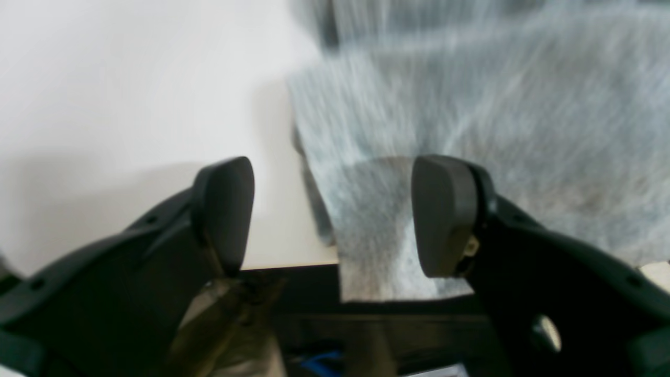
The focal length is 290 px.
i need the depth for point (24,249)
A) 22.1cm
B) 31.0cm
A)
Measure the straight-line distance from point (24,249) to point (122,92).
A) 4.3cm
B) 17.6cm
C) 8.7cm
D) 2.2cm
B)
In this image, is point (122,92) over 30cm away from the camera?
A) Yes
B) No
B)
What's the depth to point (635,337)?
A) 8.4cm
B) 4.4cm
B)
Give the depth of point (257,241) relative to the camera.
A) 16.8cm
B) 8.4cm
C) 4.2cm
A)
